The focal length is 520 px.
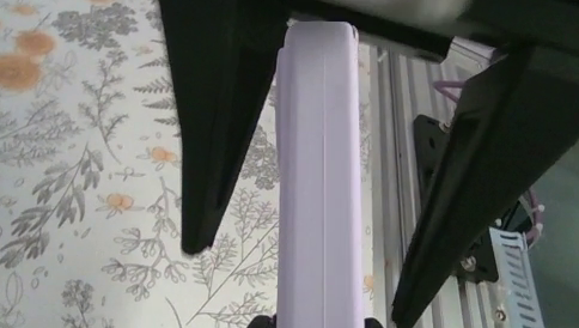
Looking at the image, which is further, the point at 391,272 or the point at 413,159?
the point at 413,159

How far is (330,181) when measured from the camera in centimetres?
8.2

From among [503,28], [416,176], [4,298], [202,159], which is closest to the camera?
[503,28]

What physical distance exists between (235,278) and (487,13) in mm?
298

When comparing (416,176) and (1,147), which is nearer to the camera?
(1,147)

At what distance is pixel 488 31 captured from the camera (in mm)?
107

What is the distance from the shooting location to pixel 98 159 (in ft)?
1.266

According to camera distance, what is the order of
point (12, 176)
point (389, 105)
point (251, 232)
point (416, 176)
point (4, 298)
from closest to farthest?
point (4, 298) < point (12, 176) < point (251, 232) < point (416, 176) < point (389, 105)

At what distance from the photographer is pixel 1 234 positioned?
1.060ft

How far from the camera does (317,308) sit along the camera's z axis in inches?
2.96

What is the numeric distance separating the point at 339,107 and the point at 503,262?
45.5 centimetres

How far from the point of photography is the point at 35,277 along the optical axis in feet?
1.034

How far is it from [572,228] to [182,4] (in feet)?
1.896

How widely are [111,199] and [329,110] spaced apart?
0.314 meters

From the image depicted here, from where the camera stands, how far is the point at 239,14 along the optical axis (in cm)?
11.9

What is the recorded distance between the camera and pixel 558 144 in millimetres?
109

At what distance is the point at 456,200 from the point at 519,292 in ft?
1.314

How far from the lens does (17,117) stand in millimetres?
381

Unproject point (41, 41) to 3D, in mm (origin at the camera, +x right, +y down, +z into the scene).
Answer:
(-208, -103, 438)

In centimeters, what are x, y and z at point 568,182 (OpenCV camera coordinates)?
(34.8, 2.3, 62.9)

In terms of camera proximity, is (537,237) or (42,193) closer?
(42,193)

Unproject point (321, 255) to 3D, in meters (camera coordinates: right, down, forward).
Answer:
(0.005, 0.014, 0.078)
